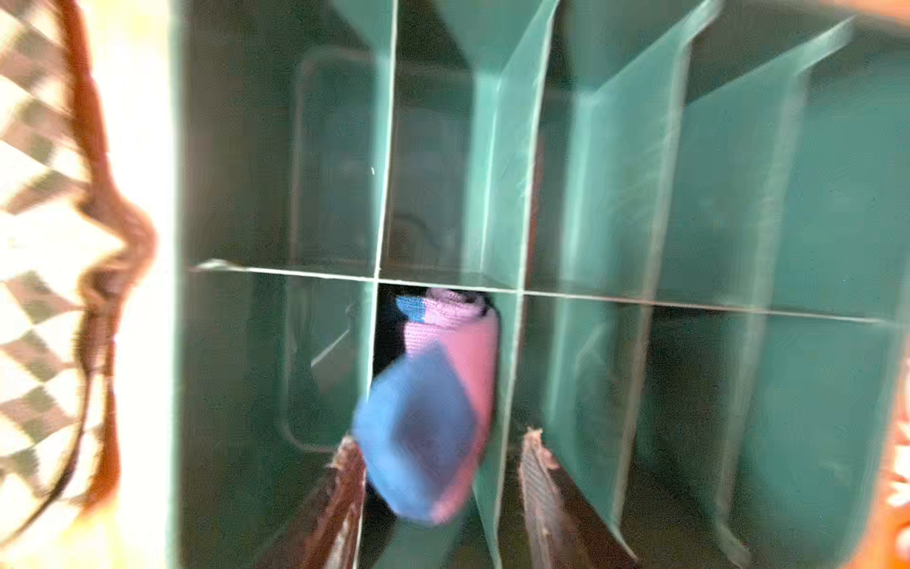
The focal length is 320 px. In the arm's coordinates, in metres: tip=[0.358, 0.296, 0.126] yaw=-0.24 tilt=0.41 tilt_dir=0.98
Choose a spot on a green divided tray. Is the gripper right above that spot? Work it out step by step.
Green divided tray: at (646, 169)
Going straight down, the gripper lands at: (430, 411)
Error right in the image: about 0.105 m
Error up in the image: about 0.092 m
Image right, in the arm's axes = (cos(yaw), sin(yaw)) = (cos(-0.24), sin(-0.24)) = (0.971, -0.238)
Image up, in the arm's axes = (-sin(yaw), cos(yaw)) = (0.238, 0.971)
Move = error right * image right + error up * image up = 0.105 * (0.971, -0.238) + 0.092 * (0.238, 0.971) = (0.124, 0.064) m
Target = tip + move = (0.358, 0.296) + (0.124, 0.064) = (0.482, 0.360) m
Distance to move = sqrt(0.124^2 + 0.064^2) = 0.140 m
Lined up (within 0.02 m)? 0.140 >= 0.02, so no
